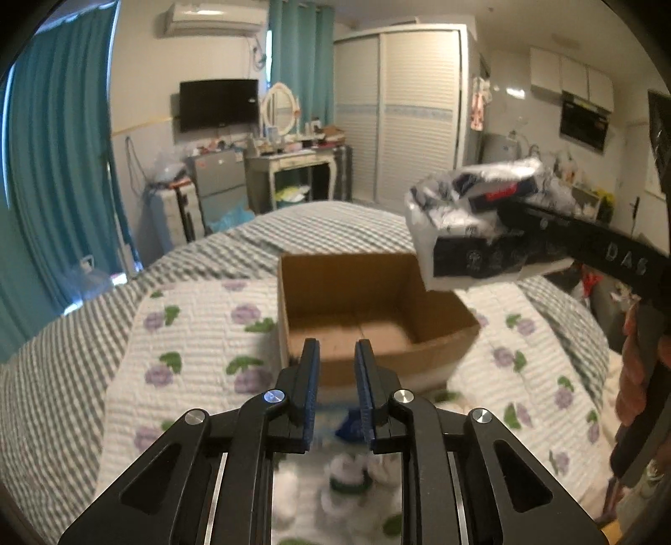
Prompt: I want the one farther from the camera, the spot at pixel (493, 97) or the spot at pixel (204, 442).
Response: The spot at pixel (493, 97)

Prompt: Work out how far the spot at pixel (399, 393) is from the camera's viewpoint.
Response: Approximately 7 centimeters

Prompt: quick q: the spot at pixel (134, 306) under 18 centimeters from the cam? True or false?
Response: False

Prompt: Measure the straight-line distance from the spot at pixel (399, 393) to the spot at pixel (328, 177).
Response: Approximately 258 centimeters

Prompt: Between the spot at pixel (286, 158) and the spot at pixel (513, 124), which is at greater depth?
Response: The spot at pixel (513, 124)

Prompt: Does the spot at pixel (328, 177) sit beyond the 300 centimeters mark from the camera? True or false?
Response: False

